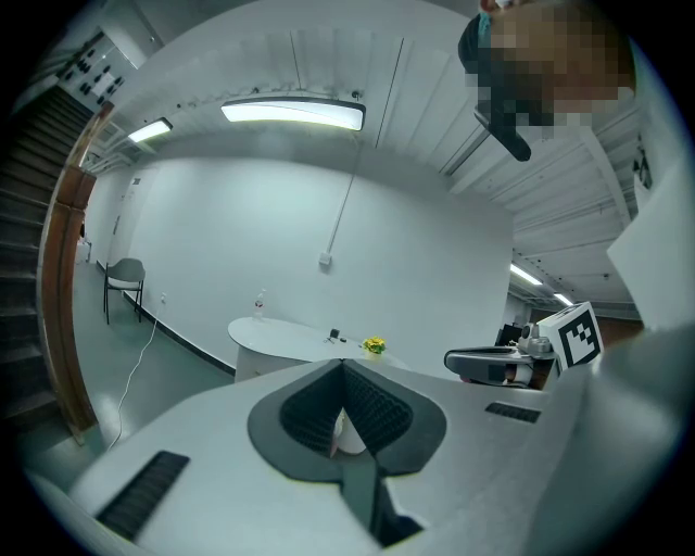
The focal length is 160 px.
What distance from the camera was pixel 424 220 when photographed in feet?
4.605

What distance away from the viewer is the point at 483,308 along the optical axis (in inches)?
54.52

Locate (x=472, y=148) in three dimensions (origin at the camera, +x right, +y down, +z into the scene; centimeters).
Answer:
(112.4, -116.1, 100.2)

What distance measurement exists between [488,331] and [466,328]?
1.085 feet

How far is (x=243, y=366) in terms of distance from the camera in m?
0.787

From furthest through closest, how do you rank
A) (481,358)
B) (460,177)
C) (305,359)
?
(460,177)
(305,359)
(481,358)

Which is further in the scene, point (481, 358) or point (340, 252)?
point (340, 252)

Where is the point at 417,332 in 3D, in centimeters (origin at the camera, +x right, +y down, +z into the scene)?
(63.6, 48.7, 135.7)

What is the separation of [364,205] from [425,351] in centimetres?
144.6

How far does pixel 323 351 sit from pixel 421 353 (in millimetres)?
957

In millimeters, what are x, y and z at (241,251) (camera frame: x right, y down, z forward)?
(-973, -253, 1360)

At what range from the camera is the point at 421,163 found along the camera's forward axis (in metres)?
1.438

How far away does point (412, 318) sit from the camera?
1.361 meters

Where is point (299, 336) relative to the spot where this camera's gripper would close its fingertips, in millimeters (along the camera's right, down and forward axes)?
(-336, 348, 969)

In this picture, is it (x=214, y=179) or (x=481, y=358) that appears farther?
(x=214, y=179)

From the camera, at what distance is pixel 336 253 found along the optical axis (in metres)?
1.373

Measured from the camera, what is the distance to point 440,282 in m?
1.381

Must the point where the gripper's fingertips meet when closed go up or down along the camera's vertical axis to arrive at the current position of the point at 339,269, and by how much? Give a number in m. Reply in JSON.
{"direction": "up", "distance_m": 0.127}

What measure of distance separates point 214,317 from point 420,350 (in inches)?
78.44

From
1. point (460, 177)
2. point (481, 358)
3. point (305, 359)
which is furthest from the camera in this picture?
point (460, 177)

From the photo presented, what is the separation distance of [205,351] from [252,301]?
83.4cm

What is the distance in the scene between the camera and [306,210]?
138.6cm

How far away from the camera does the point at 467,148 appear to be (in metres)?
1.033

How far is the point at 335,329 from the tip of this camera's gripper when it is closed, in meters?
1.212

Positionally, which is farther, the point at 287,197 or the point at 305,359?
the point at 287,197

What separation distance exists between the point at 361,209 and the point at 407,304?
3.094 feet

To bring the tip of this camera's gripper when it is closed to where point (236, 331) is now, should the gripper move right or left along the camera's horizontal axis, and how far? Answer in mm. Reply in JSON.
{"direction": "left", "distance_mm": 635}
